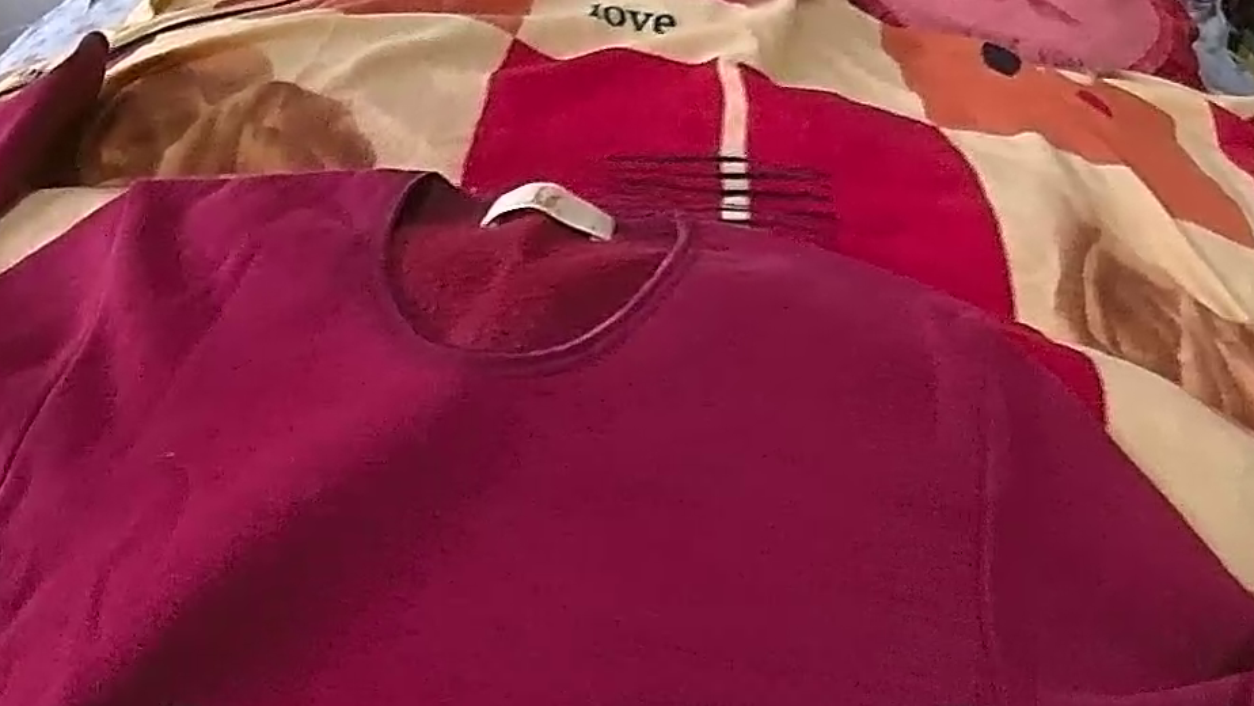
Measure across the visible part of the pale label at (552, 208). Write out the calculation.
True size ≈ 4.2 cm
Edges: (494, 201), (609, 216)
Size in the image = sqrt((609 - 494)^2 + (216 - 201)^2) = 116 px
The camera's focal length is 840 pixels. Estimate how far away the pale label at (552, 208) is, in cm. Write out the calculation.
Depth = focal length * true size / size in the image = 840 * 4.2 / 116 = 30.4 cm
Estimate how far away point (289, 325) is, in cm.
26.4
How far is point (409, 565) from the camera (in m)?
0.217
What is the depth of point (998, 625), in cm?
20.8
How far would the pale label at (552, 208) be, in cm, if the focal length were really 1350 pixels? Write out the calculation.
Depth = focal length * true size / size in the image = 1350 * 4.2 / 116 = 48.9 cm
